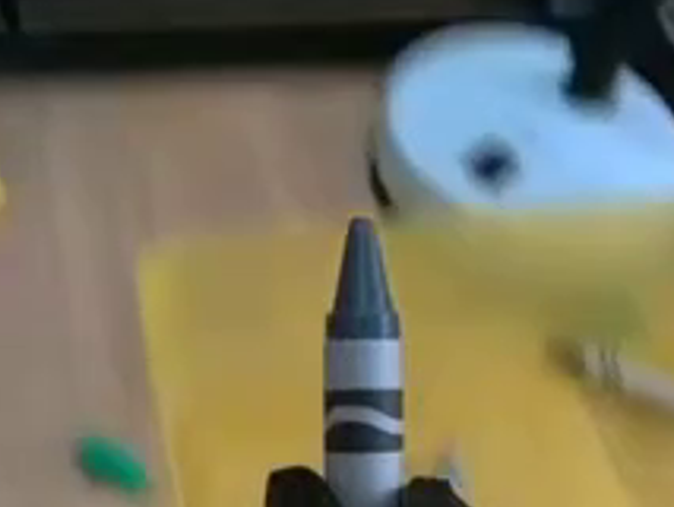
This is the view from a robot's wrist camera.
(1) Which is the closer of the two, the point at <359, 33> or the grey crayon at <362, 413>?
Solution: The grey crayon at <362, 413>
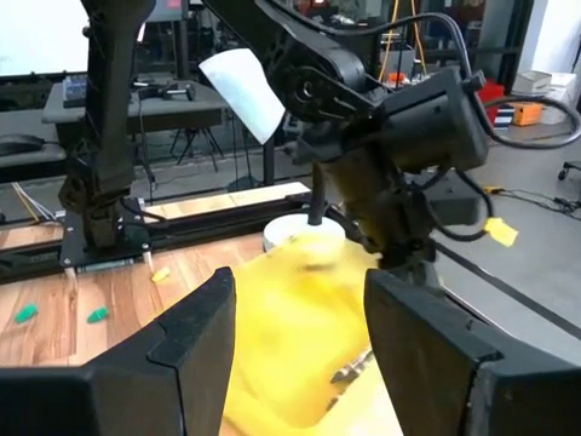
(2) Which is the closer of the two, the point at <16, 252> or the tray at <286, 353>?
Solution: The tray at <286, 353>
